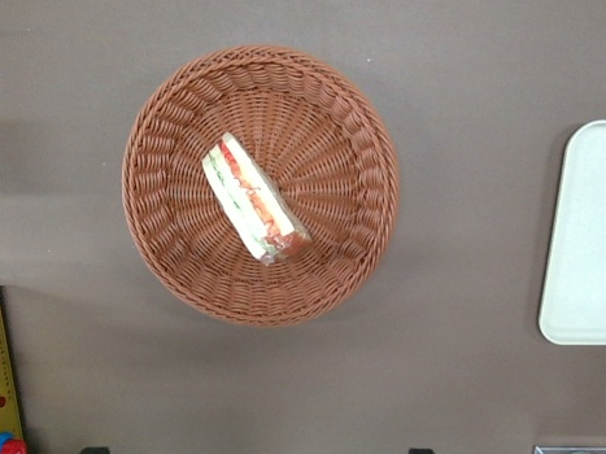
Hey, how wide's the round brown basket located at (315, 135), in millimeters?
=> About 288 millimeters across.
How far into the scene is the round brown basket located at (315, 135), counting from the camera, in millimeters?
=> It's 552 millimeters away.
